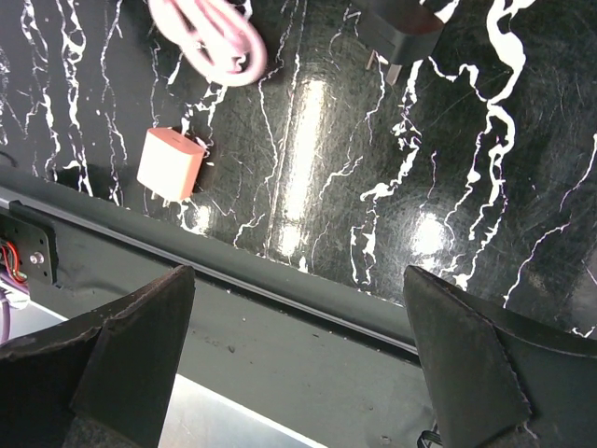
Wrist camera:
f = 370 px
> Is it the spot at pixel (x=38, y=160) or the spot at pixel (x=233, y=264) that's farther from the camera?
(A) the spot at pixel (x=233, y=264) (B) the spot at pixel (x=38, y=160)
(B)
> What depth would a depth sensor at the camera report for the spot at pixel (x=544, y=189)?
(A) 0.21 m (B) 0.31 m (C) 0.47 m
(A)
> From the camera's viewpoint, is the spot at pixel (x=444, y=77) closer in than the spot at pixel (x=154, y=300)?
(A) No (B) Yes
(A)
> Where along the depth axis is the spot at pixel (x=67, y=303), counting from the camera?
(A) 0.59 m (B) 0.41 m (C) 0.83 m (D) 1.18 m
(B)
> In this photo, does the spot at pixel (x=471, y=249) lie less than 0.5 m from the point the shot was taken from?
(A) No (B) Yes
(B)
